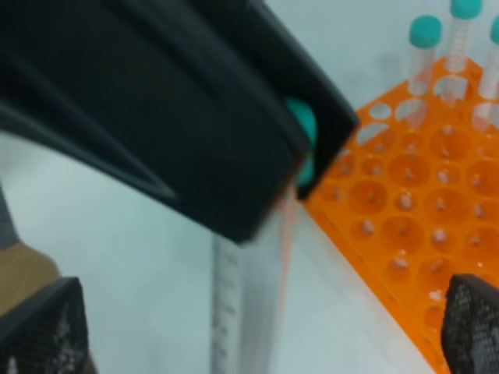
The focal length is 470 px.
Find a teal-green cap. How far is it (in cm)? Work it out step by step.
Position in the image: (425, 37)
Edges: (425, 15), (425, 48)
Span in pixels = 48 - 15 = 33 px
Actual span ≈ 2.3 cm
Distance from the camera = focal length × actual span / span in pixels = 470 × 2.3 / 33 = 32.8 cm
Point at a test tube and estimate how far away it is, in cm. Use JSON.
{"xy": [461, 27], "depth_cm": 35.1}
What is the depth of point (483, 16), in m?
0.47
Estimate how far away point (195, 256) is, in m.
0.40
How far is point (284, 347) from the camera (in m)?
0.35
